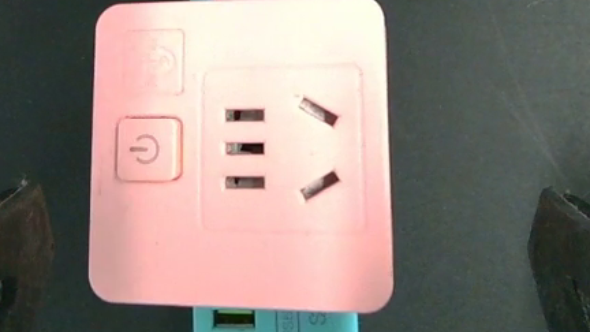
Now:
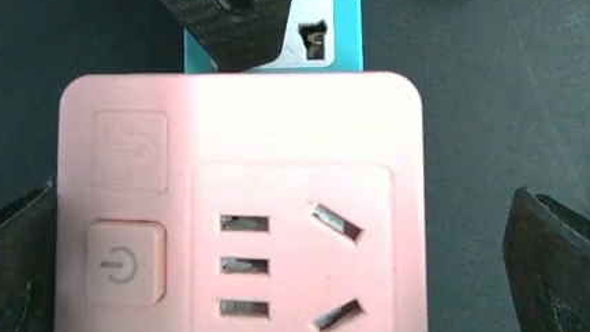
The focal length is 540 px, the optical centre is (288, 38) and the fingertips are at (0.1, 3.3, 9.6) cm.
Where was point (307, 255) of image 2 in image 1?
[294, 137]
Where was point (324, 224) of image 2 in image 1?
[308, 114]
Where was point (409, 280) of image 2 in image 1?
[374, 154]
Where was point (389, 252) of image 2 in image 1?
[359, 132]
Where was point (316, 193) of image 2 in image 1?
[301, 89]
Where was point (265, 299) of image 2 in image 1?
[261, 174]
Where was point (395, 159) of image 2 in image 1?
[363, 60]
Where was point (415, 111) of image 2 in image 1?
[379, 24]
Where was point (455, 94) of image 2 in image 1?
[435, 63]
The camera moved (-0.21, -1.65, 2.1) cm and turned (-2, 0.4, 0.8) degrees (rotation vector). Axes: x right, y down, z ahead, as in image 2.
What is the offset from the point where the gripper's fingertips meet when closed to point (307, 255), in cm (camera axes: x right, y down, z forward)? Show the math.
In image 1: (294, 137)
Lens distortion: small
With the camera's turn undone = (294, 137) rotated by (2, -0.4, -0.8) degrees = (291, 118)
Shift in y = 118 - 255 = -137 px
Pixels from centre = 118 - 38 = 80 px
Depth = (focal length * move down - pixels from centre * move ahead) / shift = (540 * (-1.65) - 80 * 2.1) / (-137) = (-891 - 168) / (-137) = -1059 / (-137) = 7.7 cm
Right of the camera = (x - centre x) * depth / focal length = (307 - 288) * 7.7 / 540 = 0.3 cm
Down from the camera = (y - centre y) * depth / focal length = (255 - 38) * 7.7 / 540 = 3.1 cm
From the fingertips = (right, down, depth) - fingertips = (0.3, 3.1, 7.7) - (0.1, 3.3, 9.6) = (0.2, -0.2, -1.9) cm
Between the fingers? yes
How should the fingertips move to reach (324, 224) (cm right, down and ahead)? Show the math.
In image 1: (308, 114)
Lens distortion: small
With the camera's turn undone = (308, 114) rotated by (2, -0.4, -0.8) degrees = (305, 95)
Shift in y = 95 - 224 = -129 px
Pixels from centre = 95 - 38 = 57 px
Depth = (focal length * move down - pixels from centre * move ahead) / shift = (540 * (-1.65) - 57 * 2.1) / (-129) = (-891 - 119.7) / (-129) = -1010.7 / (-129) = 7.8 cm
Right of the camera = (x - centre x) * depth / focal length = (324 - 288) * 7.8 / 540 = 0.5 cm
Down from the camera = (y - centre y) * depth / focal length = (224 - 38) * 7.8 / 540 = 2.7 cm
From the fingertips = (right, down, depth) - fingertips = (0.5, 2.7, 7.8) - (0.1, 3.3, 9.6) = (0.4, -0.6, -1.8) cm
Between the fingers? maybe
